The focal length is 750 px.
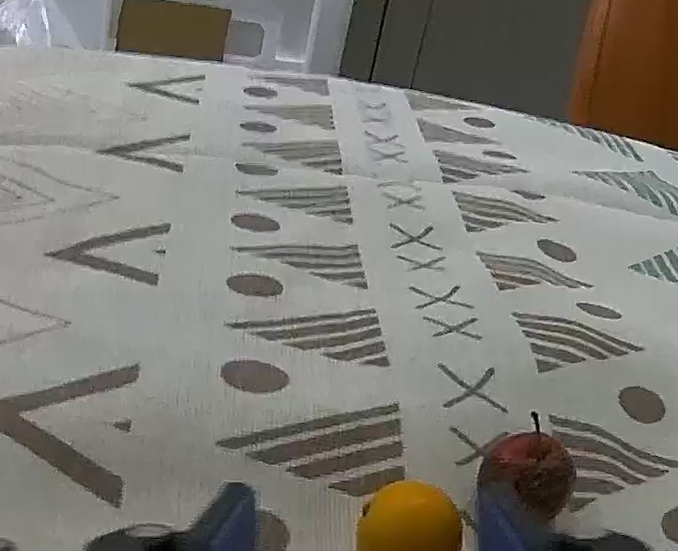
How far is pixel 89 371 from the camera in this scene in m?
0.199

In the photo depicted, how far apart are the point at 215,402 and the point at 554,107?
1658 millimetres

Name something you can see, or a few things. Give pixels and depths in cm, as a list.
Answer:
- small round yellow-orange citrus fruit (411, 533): 15.5 cm
- patterned tablecloth (178, 296): 23.7 cm

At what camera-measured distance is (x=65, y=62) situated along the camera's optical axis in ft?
1.361

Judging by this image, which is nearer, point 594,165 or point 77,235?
point 77,235

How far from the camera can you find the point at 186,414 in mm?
192

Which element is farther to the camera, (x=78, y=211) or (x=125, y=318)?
(x=78, y=211)

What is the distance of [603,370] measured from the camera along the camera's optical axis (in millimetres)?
239

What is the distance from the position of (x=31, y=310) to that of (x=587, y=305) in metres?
0.199

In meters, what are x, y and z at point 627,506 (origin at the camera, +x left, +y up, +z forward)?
(-0.084, -0.067, 0.198)

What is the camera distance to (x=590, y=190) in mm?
370

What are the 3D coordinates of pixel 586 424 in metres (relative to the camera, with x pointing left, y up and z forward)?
(-0.076, -0.045, 0.218)

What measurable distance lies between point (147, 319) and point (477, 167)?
201 mm

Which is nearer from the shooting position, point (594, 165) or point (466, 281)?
point (466, 281)

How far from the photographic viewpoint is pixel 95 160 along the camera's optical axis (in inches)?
12.38

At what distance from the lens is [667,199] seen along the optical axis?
0.380 metres

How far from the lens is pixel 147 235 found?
267mm

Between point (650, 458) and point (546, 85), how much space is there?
1595mm
